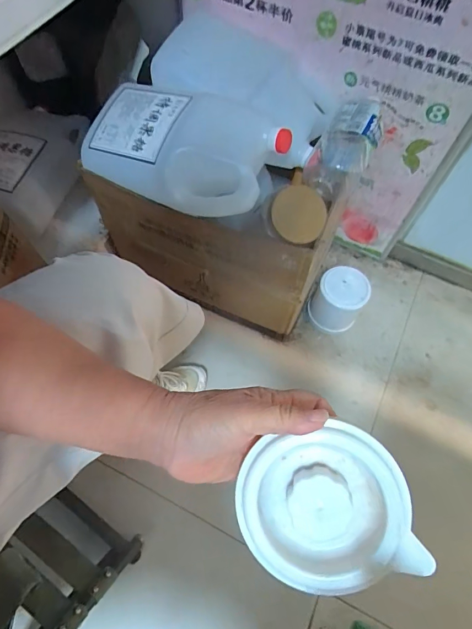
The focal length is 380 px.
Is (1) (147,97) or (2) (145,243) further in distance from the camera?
(2) (145,243)

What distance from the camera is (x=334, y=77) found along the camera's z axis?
731 mm

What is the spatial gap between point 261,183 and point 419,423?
622 mm

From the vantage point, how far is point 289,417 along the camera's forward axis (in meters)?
0.252

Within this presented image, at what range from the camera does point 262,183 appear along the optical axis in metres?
0.730

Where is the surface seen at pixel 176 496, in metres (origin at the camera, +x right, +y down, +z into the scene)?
(-0.117, 0.356, 0.738)

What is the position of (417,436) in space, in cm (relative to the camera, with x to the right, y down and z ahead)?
(39.8, 26.8, 83.0)

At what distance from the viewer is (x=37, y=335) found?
0.301 meters

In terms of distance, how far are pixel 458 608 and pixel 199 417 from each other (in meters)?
0.761

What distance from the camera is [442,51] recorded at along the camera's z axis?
608 mm

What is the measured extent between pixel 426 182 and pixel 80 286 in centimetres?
75.1

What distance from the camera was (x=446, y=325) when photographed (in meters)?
0.936

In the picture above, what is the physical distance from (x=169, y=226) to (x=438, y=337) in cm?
69.1

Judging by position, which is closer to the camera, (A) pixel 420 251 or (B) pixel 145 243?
(B) pixel 145 243

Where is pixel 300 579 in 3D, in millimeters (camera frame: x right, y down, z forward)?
(43, 177, 252)

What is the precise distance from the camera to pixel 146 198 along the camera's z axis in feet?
2.103

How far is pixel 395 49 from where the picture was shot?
652 mm

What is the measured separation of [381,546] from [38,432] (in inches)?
10.10

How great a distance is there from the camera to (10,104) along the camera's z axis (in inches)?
34.38

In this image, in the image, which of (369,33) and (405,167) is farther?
(405,167)

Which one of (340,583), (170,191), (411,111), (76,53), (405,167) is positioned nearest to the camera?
(340,583)

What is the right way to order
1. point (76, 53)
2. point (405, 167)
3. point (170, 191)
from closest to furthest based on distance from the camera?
point (170, 191), point (405, 167), point (76, 53)

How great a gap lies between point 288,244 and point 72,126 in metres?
0.665
